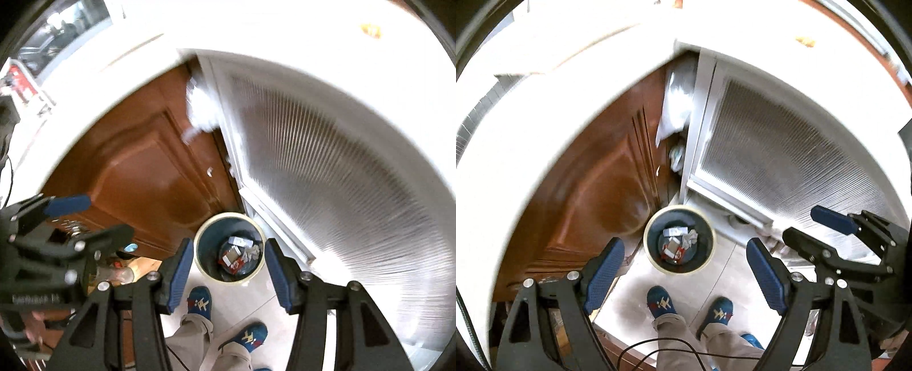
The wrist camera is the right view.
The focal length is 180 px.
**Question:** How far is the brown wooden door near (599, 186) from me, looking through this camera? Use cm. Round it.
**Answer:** 21 centimetres

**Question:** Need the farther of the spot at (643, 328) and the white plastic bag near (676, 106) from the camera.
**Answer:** The spot at (643, 328)

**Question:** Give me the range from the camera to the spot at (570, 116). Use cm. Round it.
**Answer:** 10 centimetres

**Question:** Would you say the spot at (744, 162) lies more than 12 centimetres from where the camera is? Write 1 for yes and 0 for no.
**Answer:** 1

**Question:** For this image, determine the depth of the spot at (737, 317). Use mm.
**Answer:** 666 millimetres

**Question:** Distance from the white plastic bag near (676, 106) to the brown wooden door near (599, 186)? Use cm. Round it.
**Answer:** 15 centimetres

